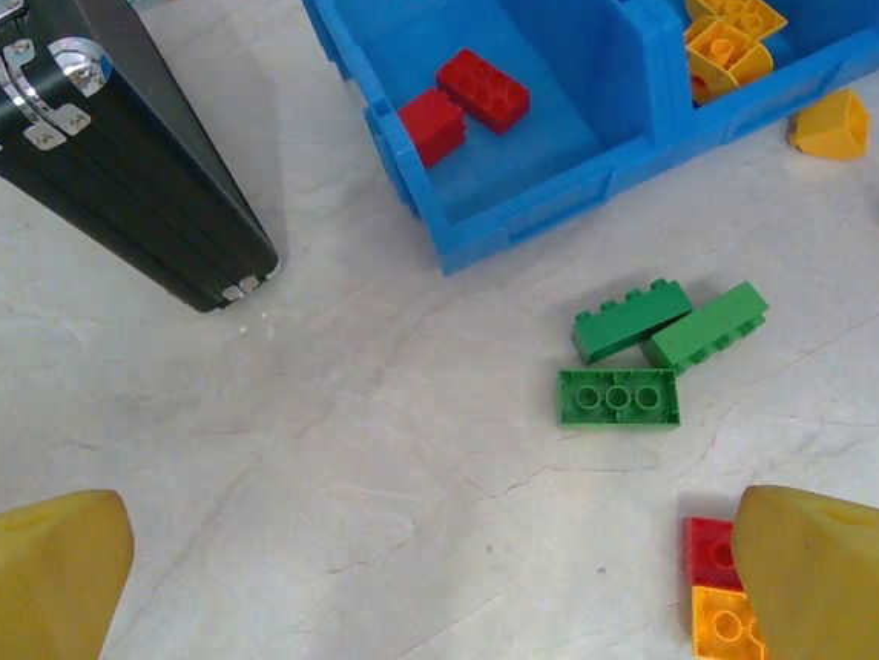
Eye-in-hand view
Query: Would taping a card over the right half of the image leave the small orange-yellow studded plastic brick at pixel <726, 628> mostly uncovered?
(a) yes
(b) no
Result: b
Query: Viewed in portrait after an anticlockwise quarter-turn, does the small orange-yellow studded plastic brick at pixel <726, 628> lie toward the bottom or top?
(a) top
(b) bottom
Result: a
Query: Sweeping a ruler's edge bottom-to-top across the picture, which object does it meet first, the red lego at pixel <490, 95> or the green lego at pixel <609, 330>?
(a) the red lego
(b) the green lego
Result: b
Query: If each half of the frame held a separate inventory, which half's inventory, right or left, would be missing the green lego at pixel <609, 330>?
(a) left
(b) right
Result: a
